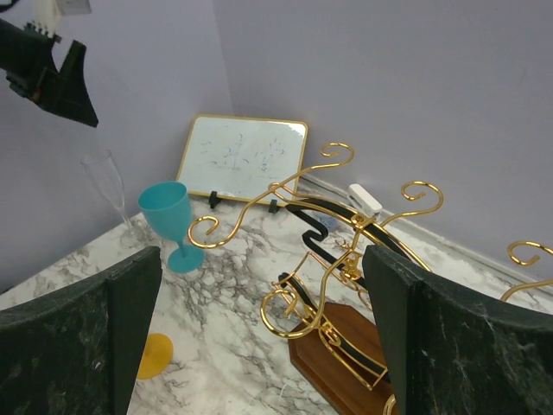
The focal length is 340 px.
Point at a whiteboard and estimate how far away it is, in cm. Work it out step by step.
Position in the image: (235, 156)
Opposite edges: (184, 154), (301, 163)
Span in the image = √((301 - 184)² + (163 - 154)²) = 117 px
Actual span ≈ 29.7 cm
Depth = focal length · actual span / span in the image = 340 · 29.7 / 117 = 86.3 cm
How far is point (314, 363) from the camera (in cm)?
50.2
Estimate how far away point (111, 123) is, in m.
0.728
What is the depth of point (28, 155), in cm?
63.6
